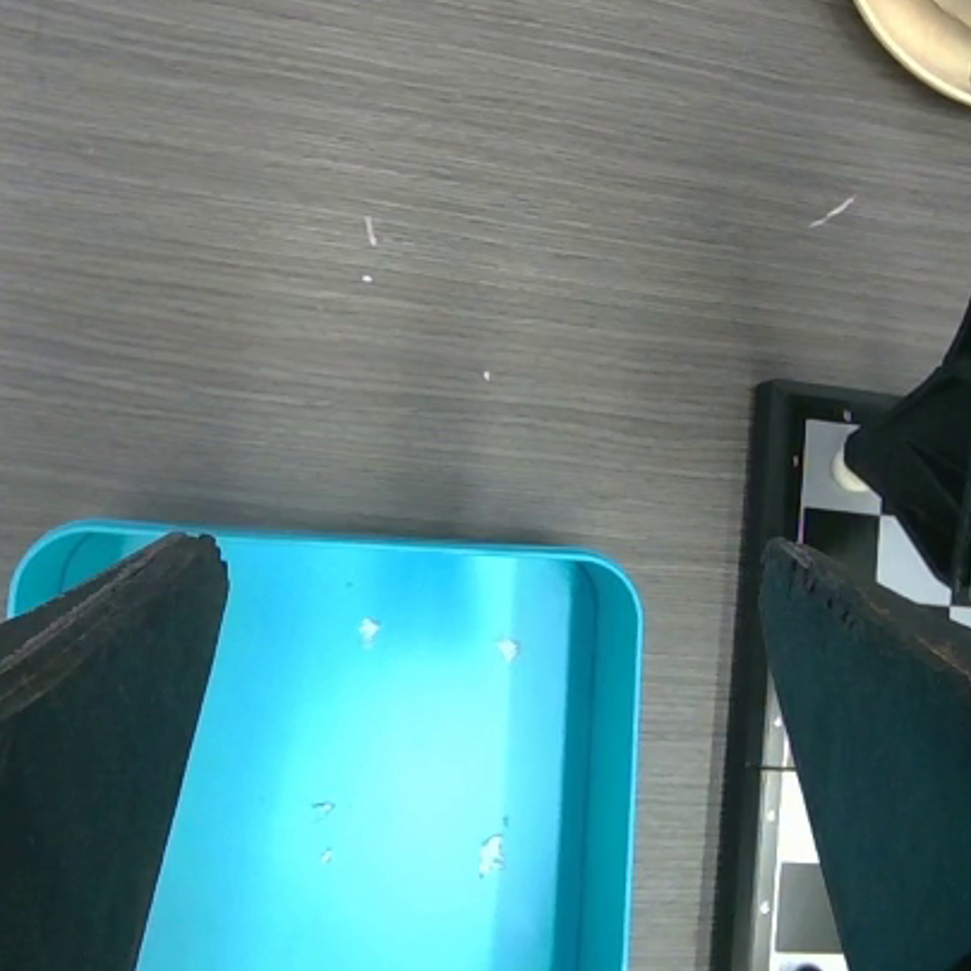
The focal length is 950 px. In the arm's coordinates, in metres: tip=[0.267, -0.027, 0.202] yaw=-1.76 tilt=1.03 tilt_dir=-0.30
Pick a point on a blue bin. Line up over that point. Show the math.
Blue bin: pixel (403, 837)
Going straight down, the gripper lands at: (397, 573)
Offset right in the image ≈ 0.004 m
Offset up in the image ≈ -0.091 m
Image right, in the arm's axes = (cos(yaw), sin(yaw)) = (cos(-1.76), sin(-1.76)) = (-0.188, -0.982)
Image up, in the arm's axes = (-sin(yaw), cos(yaw)) = (0.982, -0.188)
Move = offset right · image right + offset up · image up = 0.004 · (-0.188, -0.982) + (-0.091) · (0.982, -0.188) = (-0.090, 0.013) m
Target = tip + move = (0.267, -0.027) + (-0.090, 0.013) = (0.177, -0.014) m
Distance to move = √((-0.090)² + 0.013²) = 0.091 m
Lined up before the move (within 0.02 m)? 0.091 ≥ 0.02, so no
